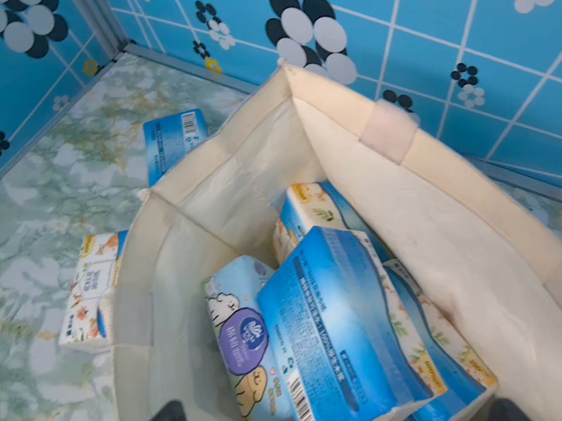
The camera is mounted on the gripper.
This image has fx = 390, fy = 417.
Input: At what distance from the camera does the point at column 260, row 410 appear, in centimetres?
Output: approx. 31 cm
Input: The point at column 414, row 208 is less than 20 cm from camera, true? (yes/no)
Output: no
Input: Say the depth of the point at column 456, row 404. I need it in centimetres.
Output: approx. 27 cm
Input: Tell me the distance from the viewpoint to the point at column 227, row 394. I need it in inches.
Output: approx. 14 in
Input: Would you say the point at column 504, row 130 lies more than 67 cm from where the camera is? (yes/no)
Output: no
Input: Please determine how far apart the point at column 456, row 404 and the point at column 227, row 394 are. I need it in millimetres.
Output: approx. 188 mm
